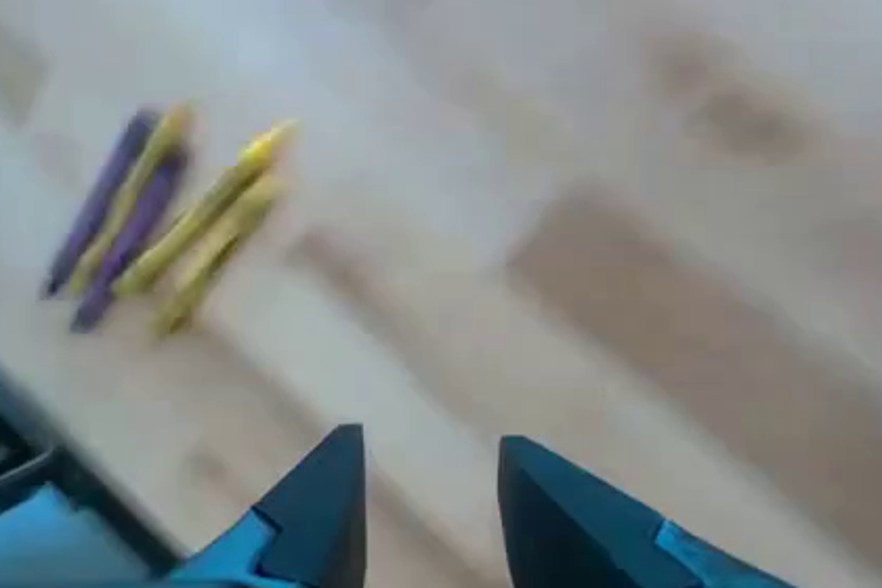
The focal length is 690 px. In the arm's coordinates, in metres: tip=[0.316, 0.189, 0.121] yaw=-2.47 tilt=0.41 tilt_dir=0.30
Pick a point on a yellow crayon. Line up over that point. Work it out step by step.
Yellow crayon: pixel (261, 152)
Going straight down, the gripper lands at: (561, 322)
Offset right in the image ~ -0.107 m
Offset up in the image ~ 0.056 m
Image right, in the arm's axes = (cos(yaw), sin(yaw)) = (cos(-2.47), sin(-2.47)) = (-0.783, -0.622)
Image up, in the arm's axes = (-sin(yaw), cos(yaw)) = (0.622, -0.783)
Move = offset right * image right + offset up * image up = -0.107 * (-0.783, -0.622) + 0.056 * (0.622, -0.783) = (0.119, 0.023) m
New position = tip + move = (0.316, 0.189) + (0.119, 0.023) = (0.435, 0.212) m
Length of the move = sqrt(0.119**2 + 0.023**2) = 0.121 m
Already lined up (within 0.02 m)? 0.121 >= 0.02, so no
